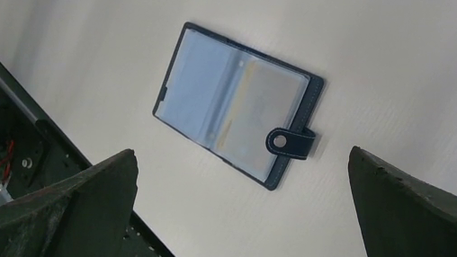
can u tell if the card holder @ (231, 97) is left or right of gripper
Options: left | right

left

Estimate depth: the card holder.
Options: 0.320 m | 0.645 m | 1.300 m

0.320 m

